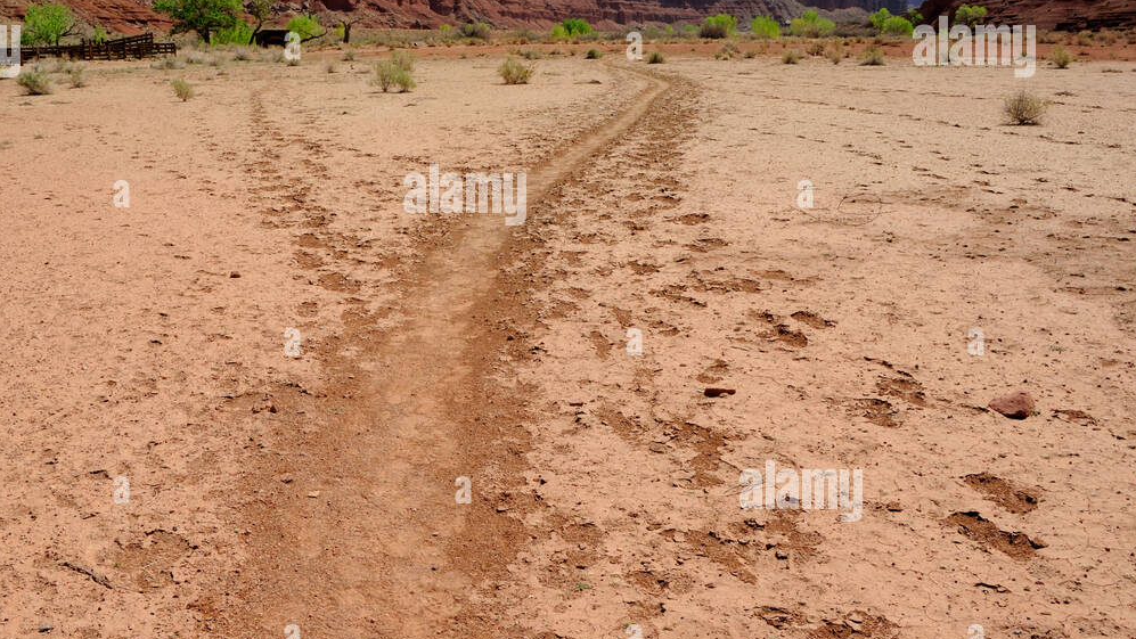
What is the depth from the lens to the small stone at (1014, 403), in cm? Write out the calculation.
Opposite edges: (988, 405), (1035, 405)
Physical size across the line of sight: about 26.4 cm
Size in the image = 1035 - 988 = 47 px
Focal length: about 800 px
Distance from the camera = focal length * physical size / size in the image = 800 * 26.4 / 47 = 449.4 cm
